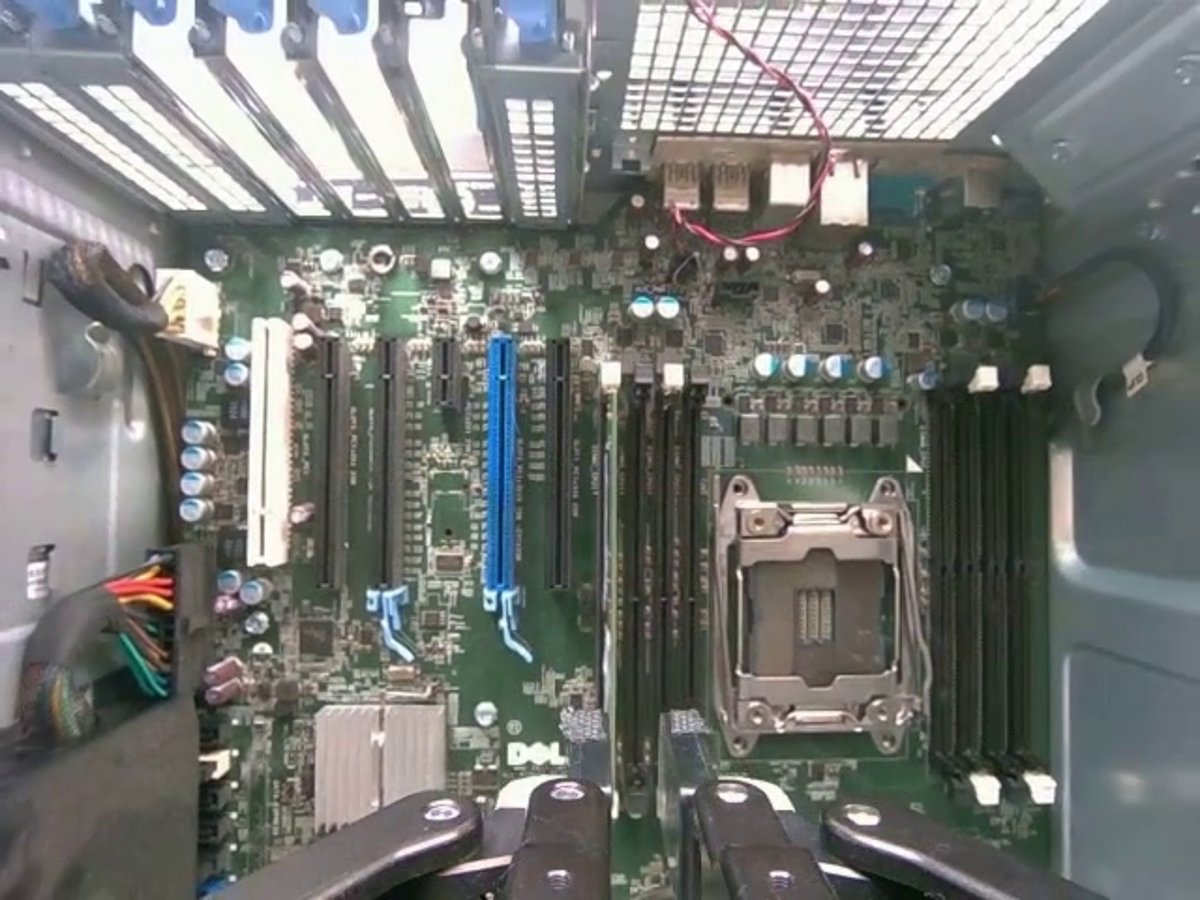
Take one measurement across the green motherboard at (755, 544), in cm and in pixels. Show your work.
Actual size: about 29.6 cm
Edges: (239, 572), (1035, 529)
Size in pixels = sqrt((1035 - 239)^2 + (572 - 529)^2) = 797 px
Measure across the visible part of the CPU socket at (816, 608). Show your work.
Actual size: about 8.4 cm
Edges: (816, 503), (816, 732)
Size in pixels = 732 - 503 = 229 px
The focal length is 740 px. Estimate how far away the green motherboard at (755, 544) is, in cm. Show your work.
Distance = focal length * actual size / size in pixels = 740 * 29.6 / 797 = 27.5 cm
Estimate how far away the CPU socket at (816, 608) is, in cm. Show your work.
Distance = focal length * actual size / size in pixels = 740 * 8.4 / 229 = 27.1 cm
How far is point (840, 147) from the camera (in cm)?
24.9
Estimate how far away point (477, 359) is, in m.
0.274
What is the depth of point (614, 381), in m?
0.256
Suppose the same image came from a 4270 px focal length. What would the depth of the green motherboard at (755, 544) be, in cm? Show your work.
Distance = focal length * actual size / size in pixels = 4270 * 29.6 / 797 = 158.6 cm
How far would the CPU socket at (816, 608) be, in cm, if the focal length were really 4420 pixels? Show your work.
Distance = focal length * actual size / size in pixels = 4420 * 8.4 / 229 = 162.1 cm
